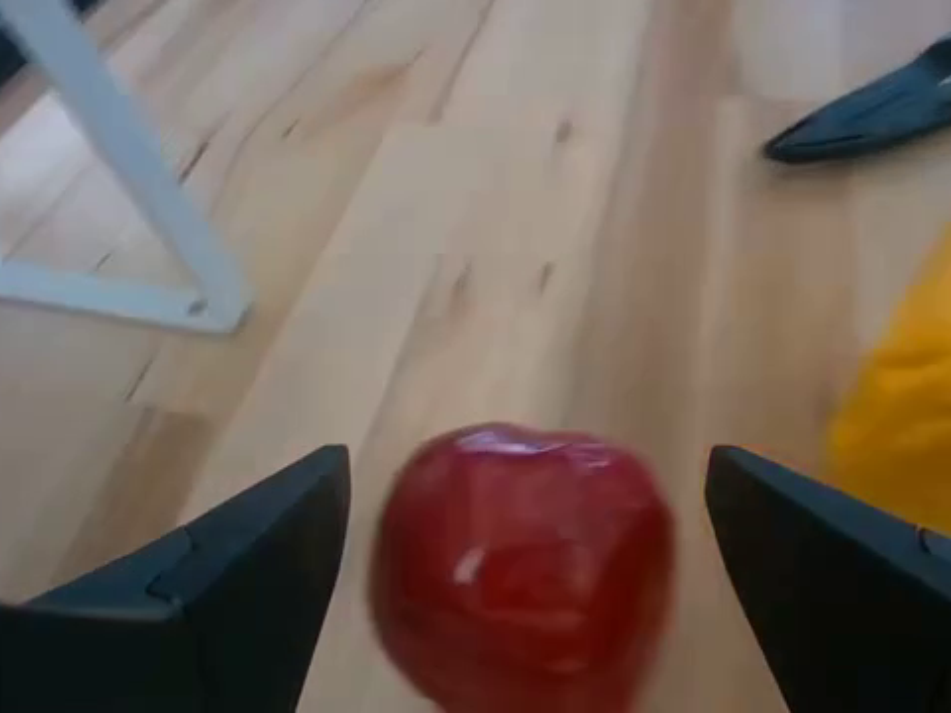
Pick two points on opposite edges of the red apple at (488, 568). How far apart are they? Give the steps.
Actual span ≈ 5.5 cm
Endpoints: (371, 568), (670, 568)
Span in pixels = 670 - 371 = 299 px
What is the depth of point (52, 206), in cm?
27.2
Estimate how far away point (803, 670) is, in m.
0.081
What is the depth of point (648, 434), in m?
0.177
